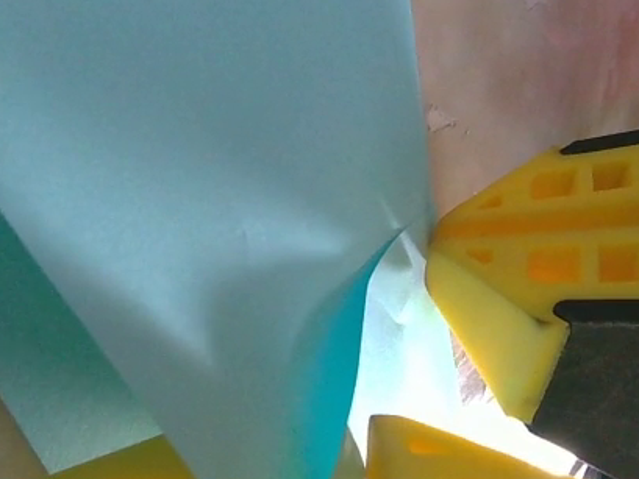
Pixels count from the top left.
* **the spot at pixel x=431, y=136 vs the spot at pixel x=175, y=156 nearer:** the spot at pixel x=175, y=156
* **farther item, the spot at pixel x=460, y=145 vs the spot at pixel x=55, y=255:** the spot at pixel x=460, y=145
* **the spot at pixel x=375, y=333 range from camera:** 0.136 m
